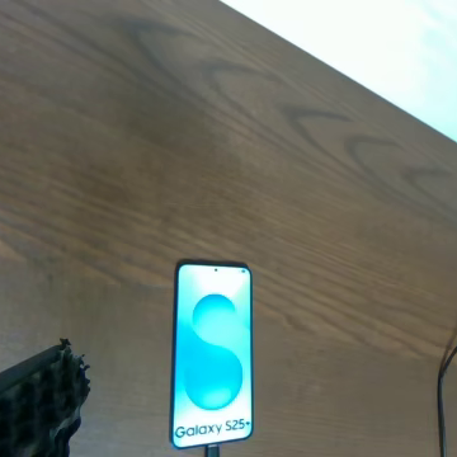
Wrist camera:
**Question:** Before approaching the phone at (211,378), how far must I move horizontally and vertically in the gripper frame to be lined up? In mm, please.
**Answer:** 67 mm to the left and 210 mm down

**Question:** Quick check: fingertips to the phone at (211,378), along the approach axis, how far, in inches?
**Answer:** 7.9 in

